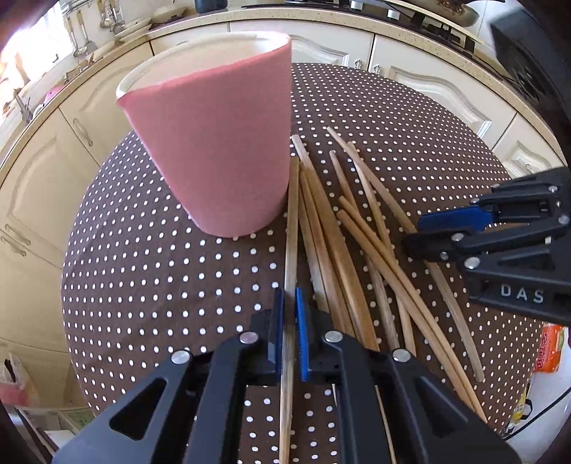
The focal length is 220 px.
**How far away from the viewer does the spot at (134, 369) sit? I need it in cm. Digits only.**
10.5

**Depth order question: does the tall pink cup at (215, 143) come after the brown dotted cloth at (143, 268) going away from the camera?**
Nope

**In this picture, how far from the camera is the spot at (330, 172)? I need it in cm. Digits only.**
17.1

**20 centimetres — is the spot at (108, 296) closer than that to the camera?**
Yep

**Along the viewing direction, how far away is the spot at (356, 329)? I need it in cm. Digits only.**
11.8

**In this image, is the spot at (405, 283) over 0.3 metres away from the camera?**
Nope

